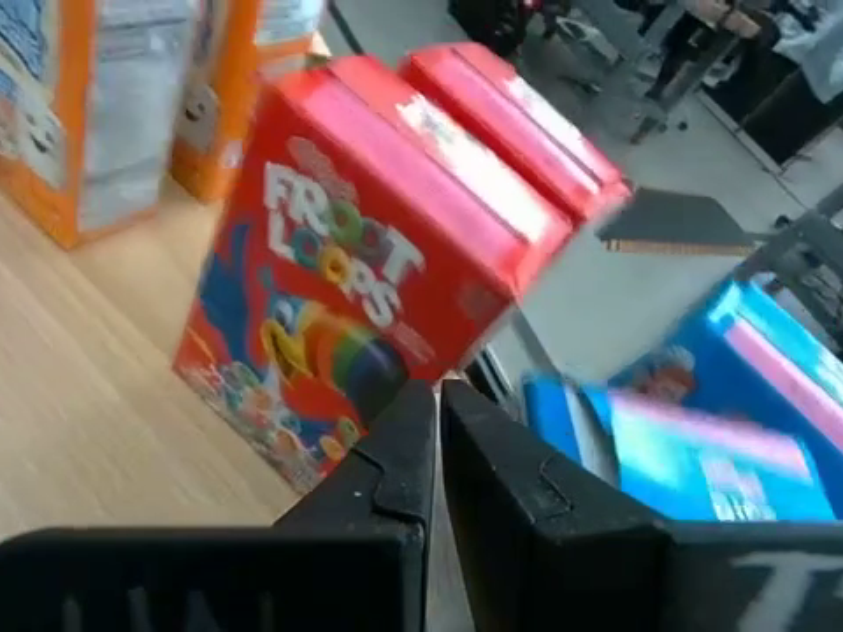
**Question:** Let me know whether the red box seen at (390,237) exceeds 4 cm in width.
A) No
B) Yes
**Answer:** B

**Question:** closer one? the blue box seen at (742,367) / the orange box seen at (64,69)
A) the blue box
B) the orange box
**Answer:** A

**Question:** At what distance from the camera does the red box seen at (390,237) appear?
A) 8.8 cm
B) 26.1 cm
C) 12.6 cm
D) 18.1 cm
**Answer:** C

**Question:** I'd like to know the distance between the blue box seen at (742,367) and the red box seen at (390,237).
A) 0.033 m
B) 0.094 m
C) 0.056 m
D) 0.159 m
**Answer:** B

